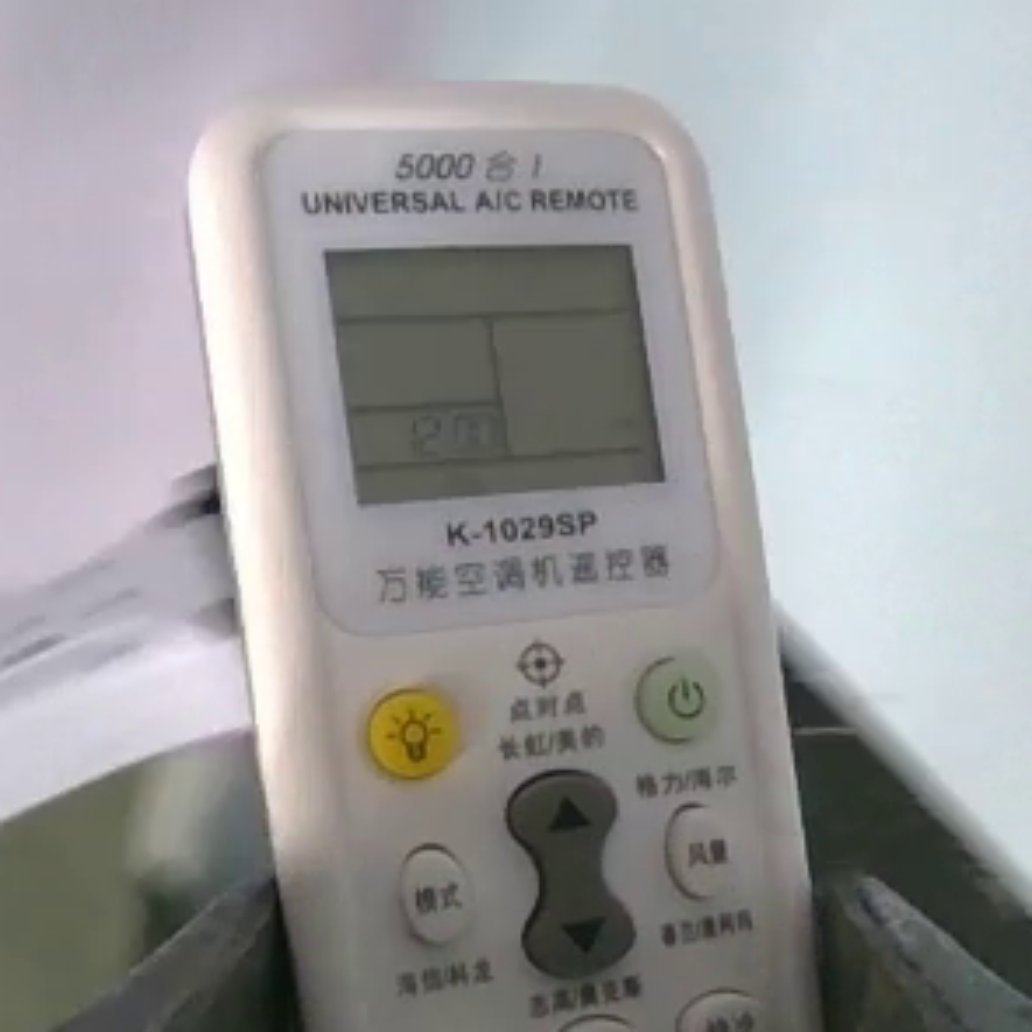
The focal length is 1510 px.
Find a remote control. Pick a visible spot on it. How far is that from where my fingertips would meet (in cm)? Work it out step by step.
Where the fingertips would meet: at (570, 904), depth ≈ 14.9 cm
Remote control: at (550, 795), depth ≈ 13.2 cm
Ahead = object depth − fingertip depth = 13.2 − 14.9 = -1.7 cm
Right of the fingertips ≈ -0.2 cm
Down from the fingertips ≈ -1.1 cm
Total distance = √(ahead² + right² + down²) = √((-1.7)² + (-0.2)² + (-1.1)²) = 2.0 cm
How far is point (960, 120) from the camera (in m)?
0.432
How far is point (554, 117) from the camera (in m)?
0.138
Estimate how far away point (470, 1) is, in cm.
64.2
